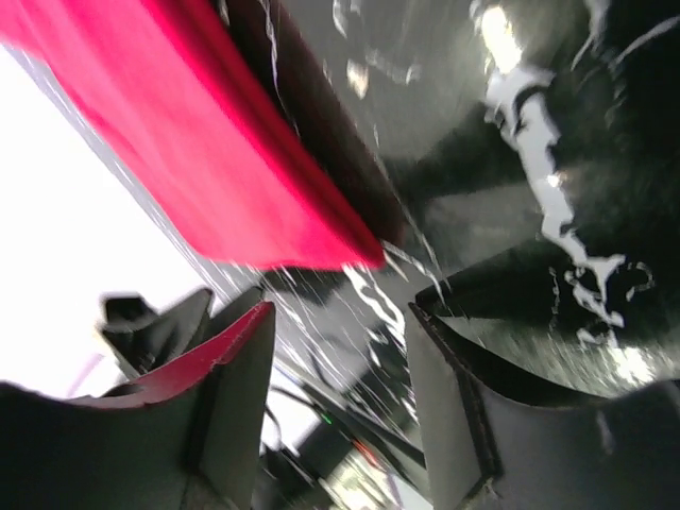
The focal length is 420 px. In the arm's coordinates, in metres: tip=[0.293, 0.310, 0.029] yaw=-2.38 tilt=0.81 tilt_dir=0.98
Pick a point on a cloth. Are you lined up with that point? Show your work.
Cloth: pixel (154, 71)
Where the gripper would land if lowered vertically: (377, 279)
Offset right in the image ≈ -0.087 m
Offset up in the image ≈ 0.054 m
Image right, in the arm's axes = (cos(yaw), sin(yaw)) = (cos(-2.38), sin(-2.38)) = (-0.724, -0.690)
Image up, in the arm's axes = (-sin(yaw), cos(yaw)) = (0.690, -0.724)
Move = offset right * image right + offset up * image up = -0.087 * (-0.724, -0.690) + 0.054 * (0.690, -0.724) = (0.100, 0.021) m
New position = tip + move = (0.293, 0.310) + (0.100, 0.021) = (0.393, 0.331) m
Distance to move = sqrt(0.100^2 + 0.021^2) = 0.102 m
Lined up (within 0.02 m)? 0.102 >= 0.02, so no
